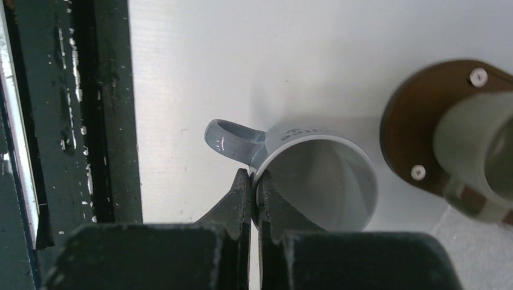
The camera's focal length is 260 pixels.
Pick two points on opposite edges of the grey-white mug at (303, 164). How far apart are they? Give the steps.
Real span ~ 10.0 cm
Edges: (221, 119), (375, 205)
Apparent span = sqrt((375 - 221)**2 + (205 - 119)**2) = 176 px
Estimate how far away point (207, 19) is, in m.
0.20
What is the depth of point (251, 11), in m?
0.19
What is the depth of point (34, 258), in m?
0.24
